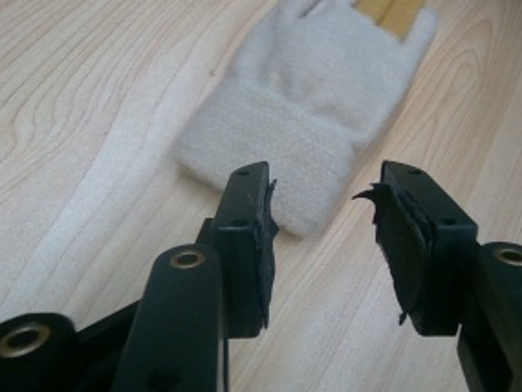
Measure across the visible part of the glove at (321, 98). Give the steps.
Actual size ≈ 8.4 cm
Edges: (239, 49), (379, 132)
Size in the image = √((379 − 239)² + (132 − 49)²) = 163 px
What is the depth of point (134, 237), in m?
0.169
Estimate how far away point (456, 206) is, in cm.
8.5
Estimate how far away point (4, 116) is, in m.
0.174
